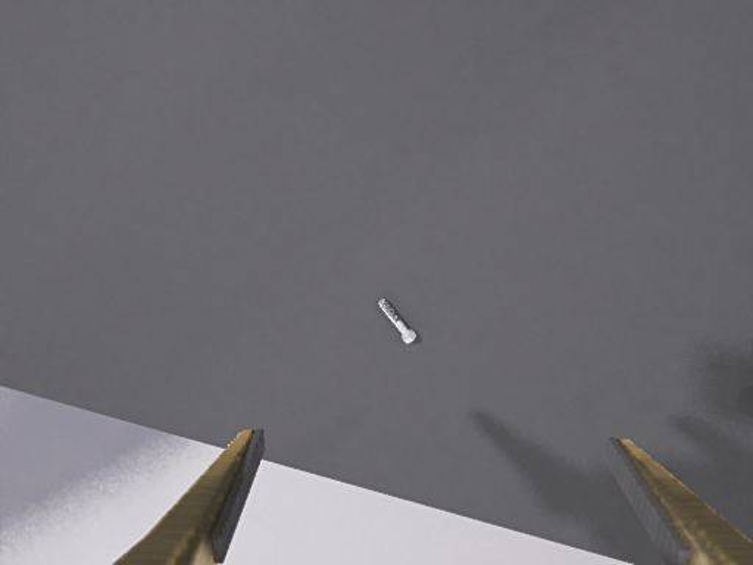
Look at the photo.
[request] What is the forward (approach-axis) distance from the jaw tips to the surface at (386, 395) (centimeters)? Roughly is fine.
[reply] The gripper's remaining advance to be level with the surface at (386, 395) is 9 cm.
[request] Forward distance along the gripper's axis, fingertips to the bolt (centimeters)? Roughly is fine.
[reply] The bolt lies ahead of the gripper tips, along the gripper axis, by 8 cm.
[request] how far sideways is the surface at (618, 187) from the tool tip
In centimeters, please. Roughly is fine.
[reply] Measured sideways from the fingers, the position of the surface at (618, 187) is 6 cm right.
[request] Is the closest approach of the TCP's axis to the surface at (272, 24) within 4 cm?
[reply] no
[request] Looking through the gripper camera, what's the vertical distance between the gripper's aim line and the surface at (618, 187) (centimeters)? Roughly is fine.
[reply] The up/down move of the end effector in its own frame that lines it up with the surface at (618, 187) is 4 cm up.
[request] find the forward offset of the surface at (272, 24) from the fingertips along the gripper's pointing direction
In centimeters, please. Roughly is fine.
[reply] The axial distance from the jaws to the surface at (272, 24) is 7 cm.
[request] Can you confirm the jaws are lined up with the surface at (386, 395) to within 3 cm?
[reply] no
